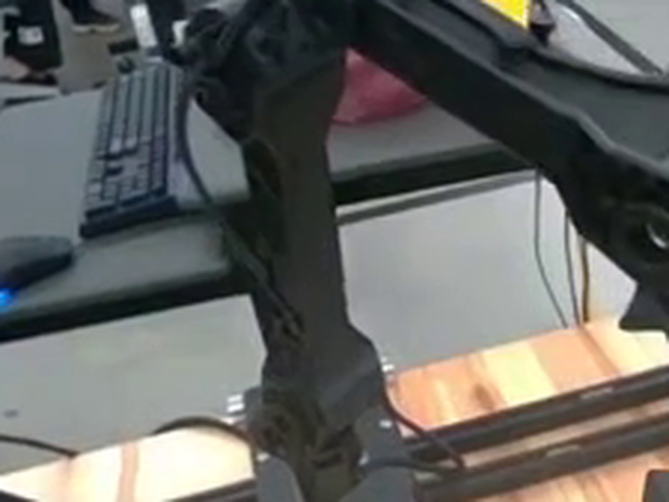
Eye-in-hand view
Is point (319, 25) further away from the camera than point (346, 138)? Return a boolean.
False
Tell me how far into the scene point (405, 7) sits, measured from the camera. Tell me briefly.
0.441 m, roughly.
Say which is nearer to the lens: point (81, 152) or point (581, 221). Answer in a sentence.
Point (581, 221) is nearer the lens.
